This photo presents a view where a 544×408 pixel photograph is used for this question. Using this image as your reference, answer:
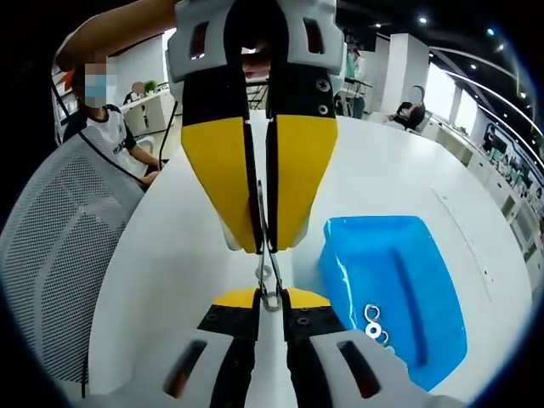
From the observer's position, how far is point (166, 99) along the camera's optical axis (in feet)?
7.671

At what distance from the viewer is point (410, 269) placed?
150 millimetres

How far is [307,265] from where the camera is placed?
17.1 centimetres

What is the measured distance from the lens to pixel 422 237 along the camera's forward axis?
141mm

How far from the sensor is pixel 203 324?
63 millimetres

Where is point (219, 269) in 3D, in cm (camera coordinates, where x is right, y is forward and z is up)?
(-5.3, 16.3, -6.1)

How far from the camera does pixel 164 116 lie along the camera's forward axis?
94.94 inches

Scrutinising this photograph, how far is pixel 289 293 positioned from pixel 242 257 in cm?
9.2

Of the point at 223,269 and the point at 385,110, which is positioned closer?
the point at 223,269

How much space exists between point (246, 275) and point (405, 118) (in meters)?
2.314

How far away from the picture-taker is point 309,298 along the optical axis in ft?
0.283

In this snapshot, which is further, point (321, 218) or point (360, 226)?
point (321, 218)

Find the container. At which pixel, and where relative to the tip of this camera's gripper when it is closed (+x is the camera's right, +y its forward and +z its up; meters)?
(399, 281), offset (0.133, 0.023, -0.019)

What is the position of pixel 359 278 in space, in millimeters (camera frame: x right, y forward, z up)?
(85, 156, -71)

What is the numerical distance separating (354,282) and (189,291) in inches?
6.28

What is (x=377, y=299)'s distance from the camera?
0.138m

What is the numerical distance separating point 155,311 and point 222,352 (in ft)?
0.421

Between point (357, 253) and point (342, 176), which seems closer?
point (357, 253)
